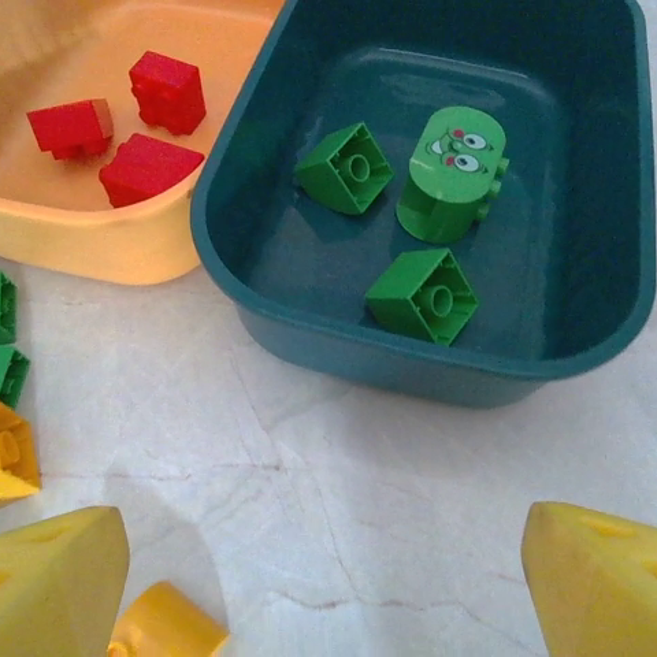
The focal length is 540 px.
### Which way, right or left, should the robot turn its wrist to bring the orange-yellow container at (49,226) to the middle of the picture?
Left.

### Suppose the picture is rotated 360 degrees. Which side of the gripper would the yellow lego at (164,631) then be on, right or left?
Left.

